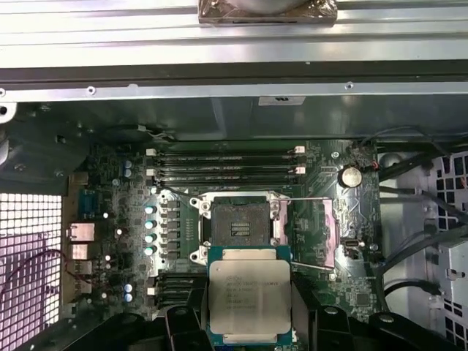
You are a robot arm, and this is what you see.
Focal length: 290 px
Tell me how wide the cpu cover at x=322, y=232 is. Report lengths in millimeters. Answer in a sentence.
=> The physical width of the cpu cover at x=322, y=232 comes out to 49 millimeters.
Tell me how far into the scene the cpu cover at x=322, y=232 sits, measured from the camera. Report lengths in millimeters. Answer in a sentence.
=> The camera is separated from the cpu cover at x=322, y=232 by 294 millimeters.
